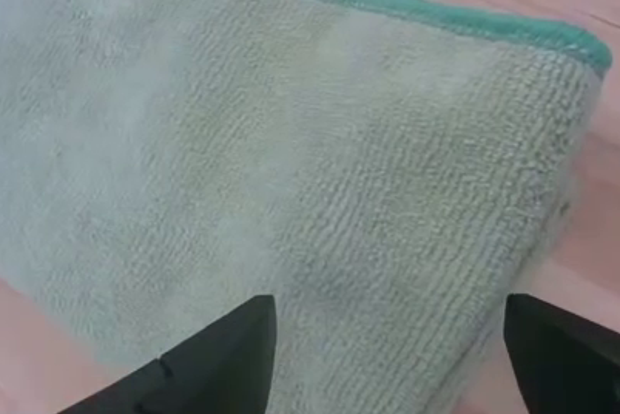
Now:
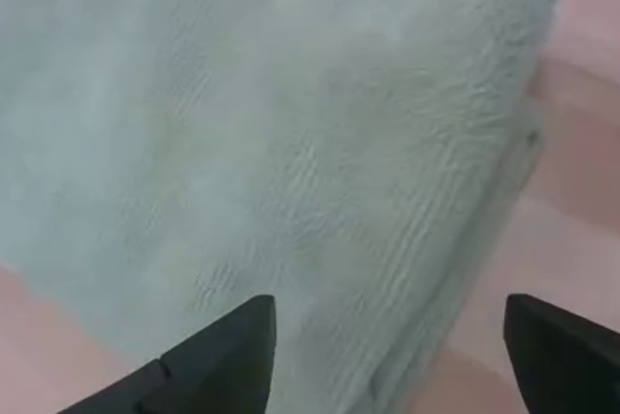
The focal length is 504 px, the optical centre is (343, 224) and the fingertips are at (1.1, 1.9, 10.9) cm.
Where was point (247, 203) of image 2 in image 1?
[275, 247]
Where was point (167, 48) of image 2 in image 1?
[205, 82]
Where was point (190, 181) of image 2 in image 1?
[219, 219]
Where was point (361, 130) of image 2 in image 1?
[400, 188]
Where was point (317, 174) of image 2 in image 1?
[350, 227]
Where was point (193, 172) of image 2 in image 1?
[222, 210]
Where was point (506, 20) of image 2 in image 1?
[557, 100]
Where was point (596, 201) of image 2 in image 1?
out of view
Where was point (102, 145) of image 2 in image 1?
[127, 169]
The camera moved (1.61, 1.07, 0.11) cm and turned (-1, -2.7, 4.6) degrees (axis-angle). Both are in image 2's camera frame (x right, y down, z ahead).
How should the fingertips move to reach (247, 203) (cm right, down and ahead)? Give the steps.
Same point in image 1: (275, 247)
Lens distortion: small
Without the rotation = (275, 247) rotated by (1, 2.7, -4.6) degrees = (301, 243)
Shift in x = 301 - 247 = 54 px
Pixels from centre = 301 - 343 = -42 px
Depth = (focal length * move right - pixels from centre * move ahead) / shift = (504 * 1.61 - (-42) * 0.11) / 54 = (811.44 - (-4.62)) / 54 = 816.06 / 54 = 15.1 cm
Right of the camera = (x - centre x) * depth / focal length = (247 - 343) * 15.1 / 504 = -2.9 cm
Down from the camera = (y - centre y) * depth / focal length = (203 - 224) * 15.1 / 504 = -0.6 cm
Offset = (right, down, depth) - fingertips = (-2.9, -0.6, 15.1) - (1.1, 1.9, 10.9) = (-4.0, -2.5, 4.2) cm
Between the fingers? no
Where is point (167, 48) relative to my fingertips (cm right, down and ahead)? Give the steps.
Same point in image 1: (205, 82)
Lens distortion: small
Without the rotation = (205, 82) rotated by (1, 2.7, -4.6) degrees = (218, 85)
Shift in x = 218 - 167 = 51 px
Pixels from centre = 218 - 343 = -125 px
Depth = (focal length * move right - pixels from centre * move ahead) / shift = (504 * 1.61 - (-125) * 0.11) / 51 = (811.44 - (-13.75)) / 51 = 825.19 / 51 = 16.2 cm
Right of the camera = (x - centre x) * depth / focal length = (167 - 343) * 16.2 / 504 = -5.7 cm
Down from the camera = (y - centre y) * depth / focal length = (48 - 224) * 16.2 / 504 = -5.7 cm
Offset = (right, down, depth) - fingertips = (-5.7, -5.7, 16.2) - (1.1, 1.9, 10.9) = (-6.8, -7.6, 5.3) cm
Between the fingers? no
